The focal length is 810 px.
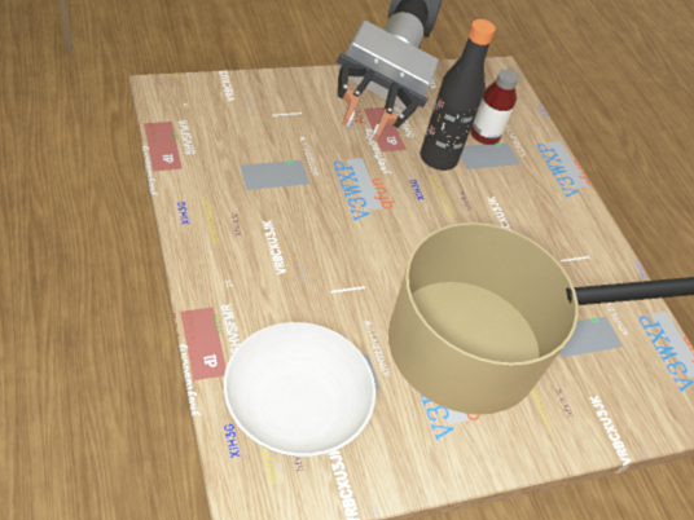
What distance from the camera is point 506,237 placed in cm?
99.1

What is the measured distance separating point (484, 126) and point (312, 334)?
0.48 metres

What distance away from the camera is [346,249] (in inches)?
42.34

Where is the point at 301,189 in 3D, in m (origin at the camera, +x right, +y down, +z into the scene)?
(-0.064, -0.098, 1.130)

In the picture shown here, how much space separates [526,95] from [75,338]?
3.778 feet

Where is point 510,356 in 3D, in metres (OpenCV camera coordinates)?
(0.202, 0.119, 1.004)

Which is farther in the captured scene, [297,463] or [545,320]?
[545,320]

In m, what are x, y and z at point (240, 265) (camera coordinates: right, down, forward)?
(-0.135, 0.007, 1.030)

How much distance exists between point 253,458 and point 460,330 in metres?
0.31

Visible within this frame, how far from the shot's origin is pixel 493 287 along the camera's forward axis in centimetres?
105.7

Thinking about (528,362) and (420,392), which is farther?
(420,392)

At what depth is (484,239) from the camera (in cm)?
100.2

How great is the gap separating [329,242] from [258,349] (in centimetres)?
21.3

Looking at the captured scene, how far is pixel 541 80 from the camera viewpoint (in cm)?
278.7

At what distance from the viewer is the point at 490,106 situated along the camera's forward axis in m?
1.20

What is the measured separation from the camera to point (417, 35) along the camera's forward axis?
3.334 feet

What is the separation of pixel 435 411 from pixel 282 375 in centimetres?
18.1

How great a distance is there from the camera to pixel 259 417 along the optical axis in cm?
89.6

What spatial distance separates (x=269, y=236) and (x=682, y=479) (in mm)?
1325

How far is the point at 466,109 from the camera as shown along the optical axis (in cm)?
111.1
